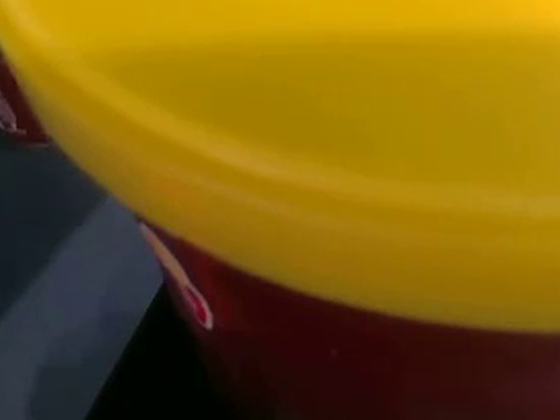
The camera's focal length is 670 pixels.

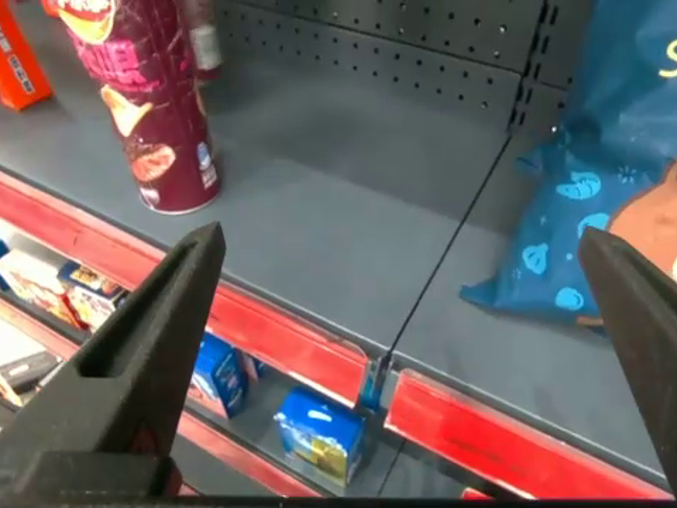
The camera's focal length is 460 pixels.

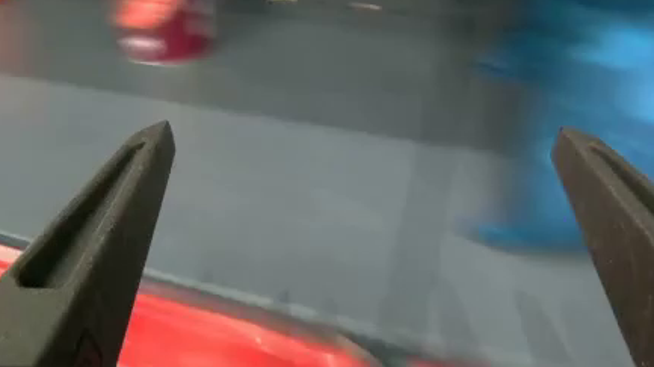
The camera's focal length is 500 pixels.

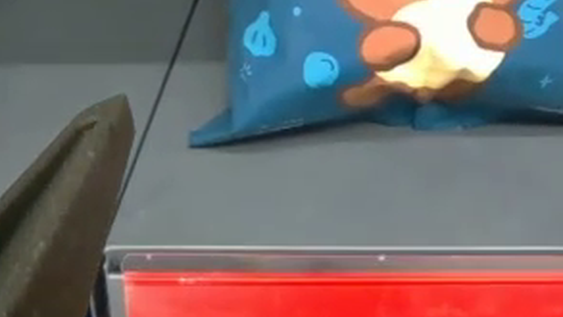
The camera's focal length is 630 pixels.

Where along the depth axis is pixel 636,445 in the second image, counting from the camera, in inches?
9.5
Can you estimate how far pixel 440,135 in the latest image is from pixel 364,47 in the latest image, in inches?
2.6
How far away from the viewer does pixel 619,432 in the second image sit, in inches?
9.7
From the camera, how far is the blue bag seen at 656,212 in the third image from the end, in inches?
8.6
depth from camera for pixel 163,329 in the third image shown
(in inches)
9.5
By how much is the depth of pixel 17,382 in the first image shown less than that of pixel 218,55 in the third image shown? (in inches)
4.0
